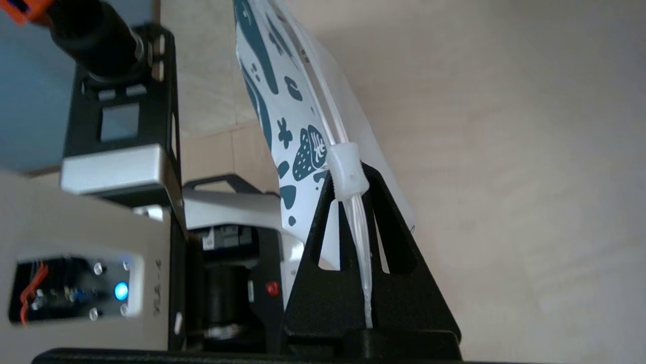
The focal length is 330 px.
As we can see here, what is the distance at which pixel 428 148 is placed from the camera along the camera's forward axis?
222 mm

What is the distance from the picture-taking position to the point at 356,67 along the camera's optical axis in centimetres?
25.3

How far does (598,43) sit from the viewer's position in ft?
0.771

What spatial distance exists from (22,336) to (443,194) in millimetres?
323

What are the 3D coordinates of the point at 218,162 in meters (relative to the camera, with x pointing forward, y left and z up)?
(1.140, 0.375, 0.071)

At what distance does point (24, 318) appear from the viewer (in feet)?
1.175

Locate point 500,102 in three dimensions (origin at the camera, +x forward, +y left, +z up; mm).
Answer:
(229, -124, 56)

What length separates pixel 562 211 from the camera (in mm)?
197

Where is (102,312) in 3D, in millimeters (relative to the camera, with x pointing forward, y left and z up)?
(395, 273, -159)

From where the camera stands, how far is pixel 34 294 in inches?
14.26

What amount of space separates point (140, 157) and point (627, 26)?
0.516 metres

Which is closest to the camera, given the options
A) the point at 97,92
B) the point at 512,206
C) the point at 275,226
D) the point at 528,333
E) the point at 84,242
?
the point at 528,333

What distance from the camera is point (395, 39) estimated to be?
258mm

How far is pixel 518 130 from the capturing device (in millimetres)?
220

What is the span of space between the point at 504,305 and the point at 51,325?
13.50 inches

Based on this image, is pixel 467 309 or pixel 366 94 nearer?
pixel 467 309

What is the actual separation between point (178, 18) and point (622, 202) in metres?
1.665

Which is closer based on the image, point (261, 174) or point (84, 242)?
point (84, 242)

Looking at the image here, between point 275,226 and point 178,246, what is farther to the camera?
point 275,226

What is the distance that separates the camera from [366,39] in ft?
0.857

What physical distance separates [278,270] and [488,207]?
1.953 feet

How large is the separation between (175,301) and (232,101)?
3.124 ft

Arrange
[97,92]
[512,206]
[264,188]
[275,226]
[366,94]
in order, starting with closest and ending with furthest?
[512,206], [366,94], [97,92], [275,226], [264,188]
